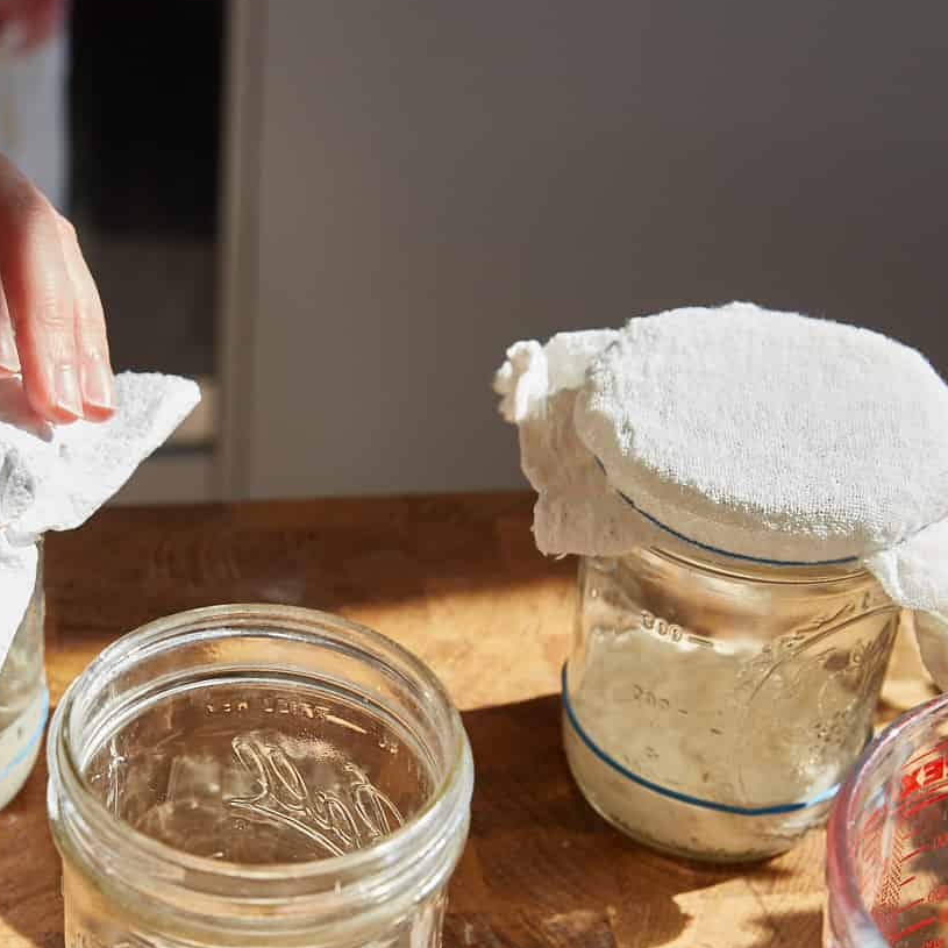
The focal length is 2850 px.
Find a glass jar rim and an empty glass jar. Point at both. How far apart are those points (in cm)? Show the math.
Glass jar rim: at (291, 876), depth: about 56.4 cm
Empty glass jar: at (252, 909), depth: about 56.8 cm
Difference across the image: about 1.0 cm
Depth difference = 56.8 - 56.4 = 0.4 cm
Straight-line distance = sqrt(difference across the image^2 + depth difference^2) = sqrt(1.0^2 + 0.4^2) = 1.1 cm
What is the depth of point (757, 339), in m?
0.685
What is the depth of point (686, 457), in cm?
64.5
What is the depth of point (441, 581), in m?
0.793
